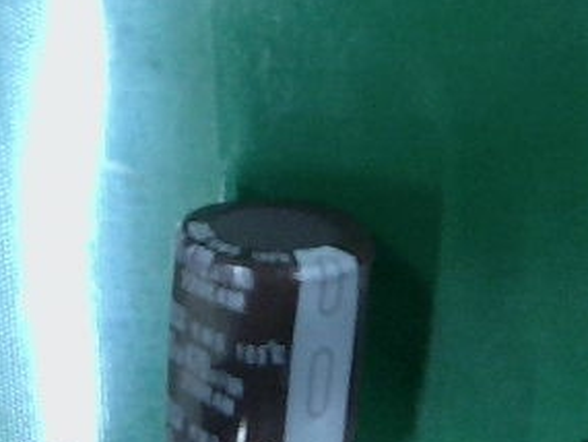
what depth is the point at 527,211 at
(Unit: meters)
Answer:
Close to 0.156 m.
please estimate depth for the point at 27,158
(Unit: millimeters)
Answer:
Depth: 169 mm.
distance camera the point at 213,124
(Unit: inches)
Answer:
Somewhere near 6.3 in.
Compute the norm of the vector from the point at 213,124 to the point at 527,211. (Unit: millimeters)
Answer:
Approximately 53 mm.
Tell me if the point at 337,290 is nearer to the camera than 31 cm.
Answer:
yes
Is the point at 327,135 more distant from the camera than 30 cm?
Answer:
no
